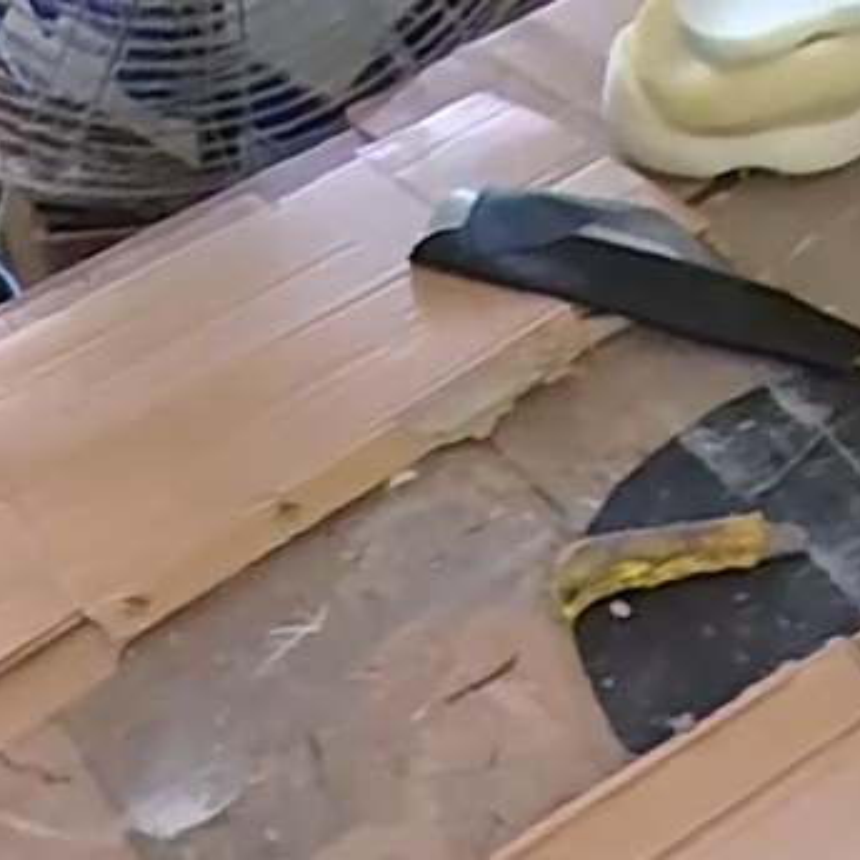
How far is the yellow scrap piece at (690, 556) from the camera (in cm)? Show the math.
Endpoints: (555, 605), (800, 528)
Physical size: about 14.1 cm
Size in pixels = sqrt((800 - 555)^2 + (605 - 528)^2) = 257 px
Focal length: about 1430 px
Depth = focal length * physical size / size in pixels = 1430 * 14.1 / 257 = 78.5 cm
